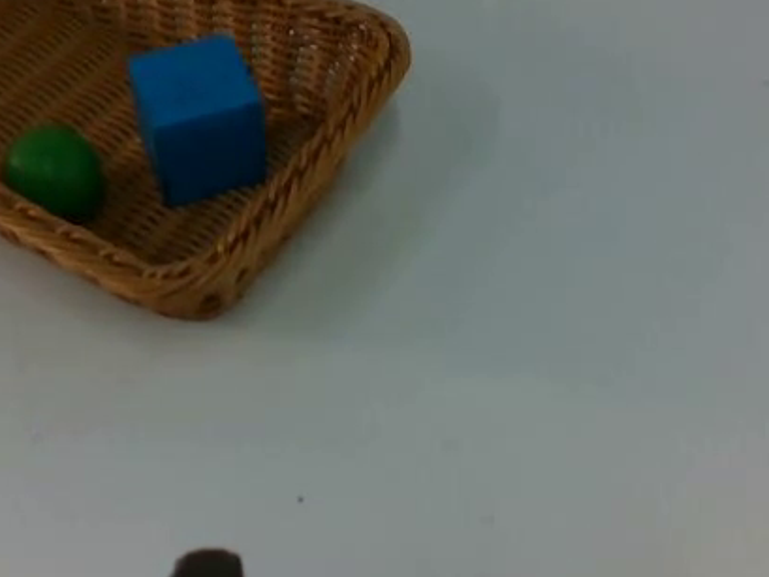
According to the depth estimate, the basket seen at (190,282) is 0.441 metres from the camera.
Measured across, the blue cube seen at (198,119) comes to 0.056 metres.
